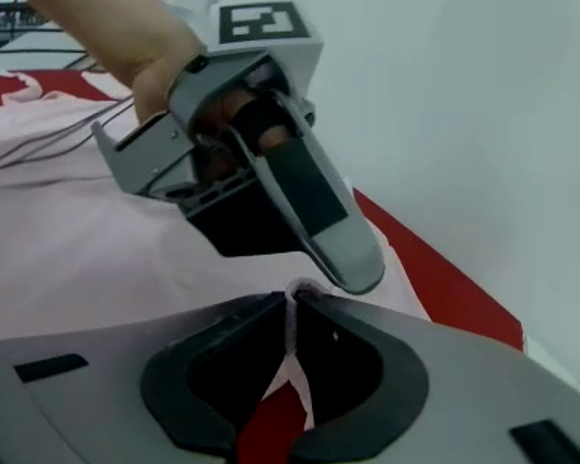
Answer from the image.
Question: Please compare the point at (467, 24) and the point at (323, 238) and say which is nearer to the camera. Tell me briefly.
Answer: The point at (323, 238) is nearer the lens.

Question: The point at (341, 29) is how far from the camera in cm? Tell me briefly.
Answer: 35.9 cm.

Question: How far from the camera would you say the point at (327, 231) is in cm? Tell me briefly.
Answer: Maybe 10.7 cm.

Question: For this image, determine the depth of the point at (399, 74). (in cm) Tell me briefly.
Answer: I'd estimate 32.4 cm.

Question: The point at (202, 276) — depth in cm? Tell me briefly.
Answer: Approximately 18.8 cm.

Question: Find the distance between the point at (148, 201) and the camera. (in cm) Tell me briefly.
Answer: About 21.3 cm from the camera.

